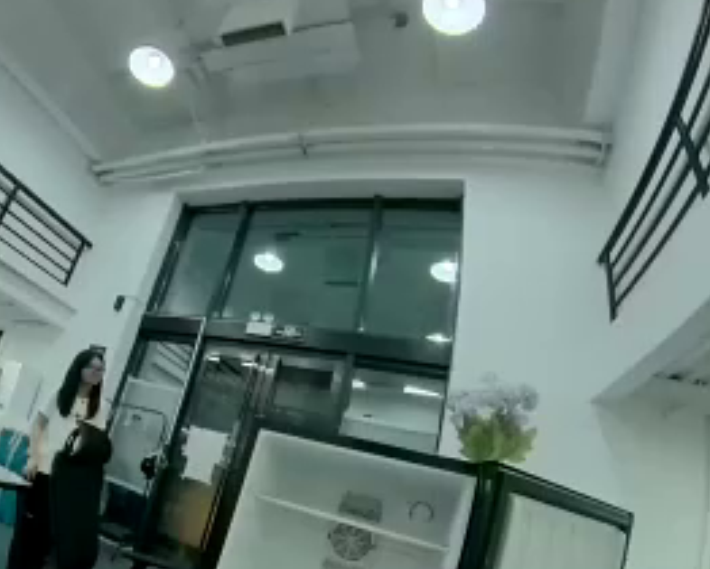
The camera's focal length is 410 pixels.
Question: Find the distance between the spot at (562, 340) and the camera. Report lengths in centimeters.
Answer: Estimated at 359.3 cm.

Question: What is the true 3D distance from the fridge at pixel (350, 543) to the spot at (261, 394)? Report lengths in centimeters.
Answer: The distance is about 338.3 cm.

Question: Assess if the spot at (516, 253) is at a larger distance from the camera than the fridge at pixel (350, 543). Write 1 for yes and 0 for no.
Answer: 1

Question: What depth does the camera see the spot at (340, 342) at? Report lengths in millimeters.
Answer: Its depth is about 4125 mm.

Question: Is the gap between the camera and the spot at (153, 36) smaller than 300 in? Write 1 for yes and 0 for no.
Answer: 1

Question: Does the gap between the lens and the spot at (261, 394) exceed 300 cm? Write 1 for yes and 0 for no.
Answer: 1

